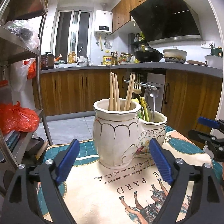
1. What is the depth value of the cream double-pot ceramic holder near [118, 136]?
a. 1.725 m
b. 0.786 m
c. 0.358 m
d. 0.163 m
d
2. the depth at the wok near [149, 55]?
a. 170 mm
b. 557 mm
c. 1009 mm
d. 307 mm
c
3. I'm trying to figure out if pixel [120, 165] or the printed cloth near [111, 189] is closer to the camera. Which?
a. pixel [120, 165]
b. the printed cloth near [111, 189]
b
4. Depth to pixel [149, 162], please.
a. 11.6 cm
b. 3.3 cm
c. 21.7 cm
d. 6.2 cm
c
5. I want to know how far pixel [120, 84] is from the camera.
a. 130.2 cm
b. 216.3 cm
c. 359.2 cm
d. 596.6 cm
a
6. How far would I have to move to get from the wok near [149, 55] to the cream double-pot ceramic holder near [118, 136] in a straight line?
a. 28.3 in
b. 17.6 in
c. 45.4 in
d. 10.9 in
c
